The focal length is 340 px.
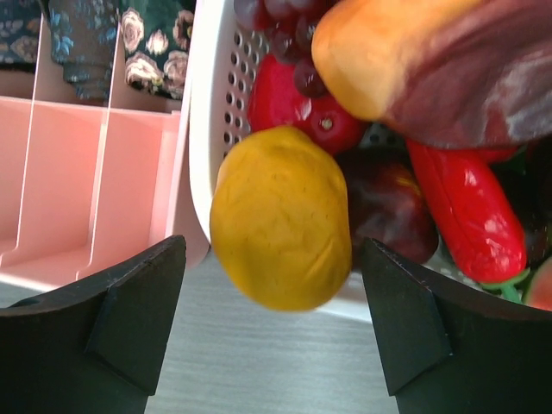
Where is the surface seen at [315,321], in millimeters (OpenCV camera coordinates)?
(29, 88, 258)

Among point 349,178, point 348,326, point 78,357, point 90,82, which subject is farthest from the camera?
point 348,326

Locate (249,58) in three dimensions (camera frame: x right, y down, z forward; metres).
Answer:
(-0.017, -0.091, 0.206)

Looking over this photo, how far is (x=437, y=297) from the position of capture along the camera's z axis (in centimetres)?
8.3

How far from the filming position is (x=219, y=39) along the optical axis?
0.590 feet

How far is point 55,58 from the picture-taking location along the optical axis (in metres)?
0.211

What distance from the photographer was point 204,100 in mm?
181

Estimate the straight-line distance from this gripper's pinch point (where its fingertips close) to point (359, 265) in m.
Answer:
0.060

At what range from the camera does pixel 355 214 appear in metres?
0.176

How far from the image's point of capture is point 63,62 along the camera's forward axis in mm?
215

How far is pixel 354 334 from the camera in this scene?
0.827 ft

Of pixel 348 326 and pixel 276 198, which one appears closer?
pixel 276 198

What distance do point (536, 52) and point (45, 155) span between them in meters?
0.284

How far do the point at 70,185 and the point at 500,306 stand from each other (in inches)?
11.37

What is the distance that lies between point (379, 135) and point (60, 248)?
0.251 meters

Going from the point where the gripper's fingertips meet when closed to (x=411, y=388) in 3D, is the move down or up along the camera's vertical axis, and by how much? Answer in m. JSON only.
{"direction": "down", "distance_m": 0.033}

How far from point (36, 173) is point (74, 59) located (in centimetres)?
8.5

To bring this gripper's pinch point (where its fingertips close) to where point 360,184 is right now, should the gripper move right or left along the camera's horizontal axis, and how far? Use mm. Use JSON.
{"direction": "right", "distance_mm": 47}

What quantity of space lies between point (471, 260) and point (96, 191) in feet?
0.921

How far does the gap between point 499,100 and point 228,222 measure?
0.372 feet

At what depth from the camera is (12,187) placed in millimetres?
275

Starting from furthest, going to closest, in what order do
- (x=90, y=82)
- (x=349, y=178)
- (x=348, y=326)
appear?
(x=348, y=326), (x=90, y=82), (x=349, y=178)

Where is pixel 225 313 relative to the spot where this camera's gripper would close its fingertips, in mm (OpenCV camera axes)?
(-39, 68, 123)

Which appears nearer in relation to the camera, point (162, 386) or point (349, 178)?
point (349, 178)

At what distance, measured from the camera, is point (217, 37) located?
179 millimetres

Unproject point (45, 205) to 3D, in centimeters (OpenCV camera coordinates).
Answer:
(-17.0, -0.1, 24.5)

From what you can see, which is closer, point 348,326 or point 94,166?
point 348,326
